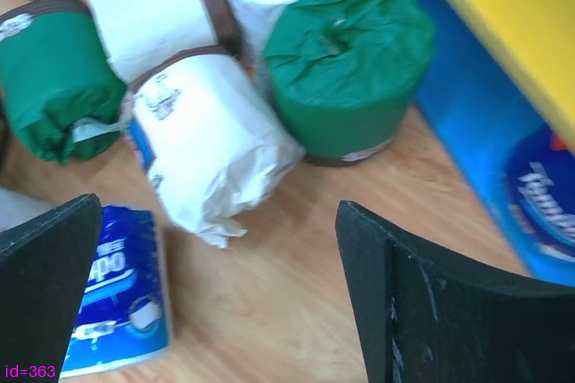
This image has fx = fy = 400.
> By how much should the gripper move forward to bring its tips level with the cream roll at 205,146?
roughly 4.2 inches
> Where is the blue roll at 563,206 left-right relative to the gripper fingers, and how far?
right by 8.7 inches
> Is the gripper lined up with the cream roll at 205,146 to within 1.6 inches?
no
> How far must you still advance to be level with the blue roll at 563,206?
roughly 2.3 inches
